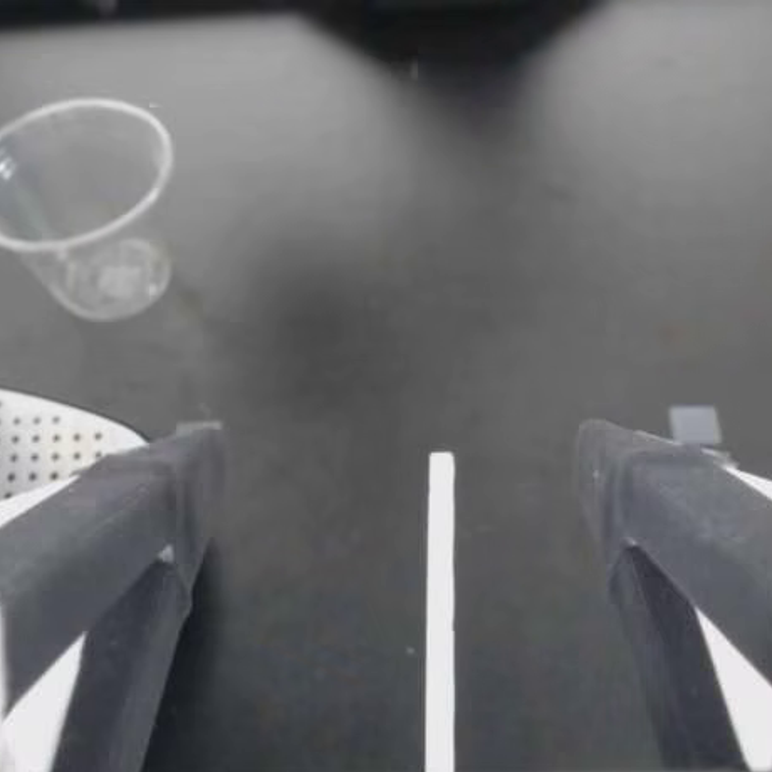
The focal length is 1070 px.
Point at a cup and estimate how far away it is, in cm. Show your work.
Location: (64, 185)
Edge pixels: (63, 304), (66, 101)
Apparent size = sqrt((66 - 63)^2 + (304 - 101)^2) = 203 px
Actual size: about 9.2 cm
Depth = focal length * actual size / apparent size = 1070 * 9.2 / 203 = 48.5 cm
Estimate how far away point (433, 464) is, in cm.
44.1
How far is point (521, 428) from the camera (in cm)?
44.7
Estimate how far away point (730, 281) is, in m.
0.482
